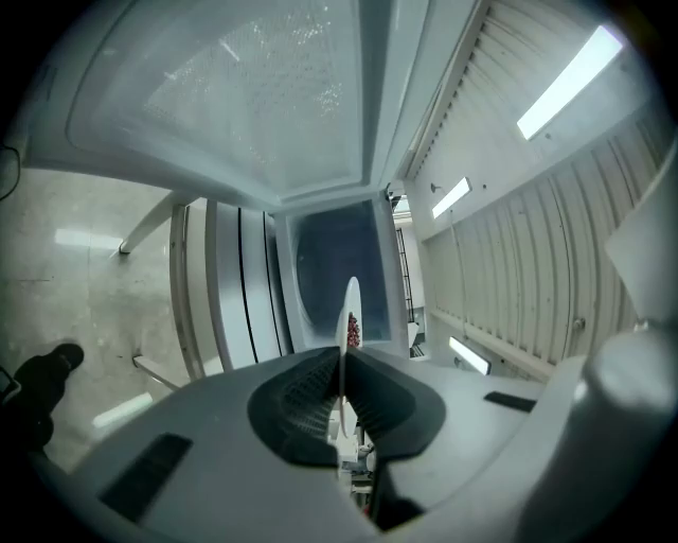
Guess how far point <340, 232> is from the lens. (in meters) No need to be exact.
0.28
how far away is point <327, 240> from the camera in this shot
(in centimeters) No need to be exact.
28
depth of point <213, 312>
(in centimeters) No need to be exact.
16
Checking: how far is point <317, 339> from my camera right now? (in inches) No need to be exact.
11
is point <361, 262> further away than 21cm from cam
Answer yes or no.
yes
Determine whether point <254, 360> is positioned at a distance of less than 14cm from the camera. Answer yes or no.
no
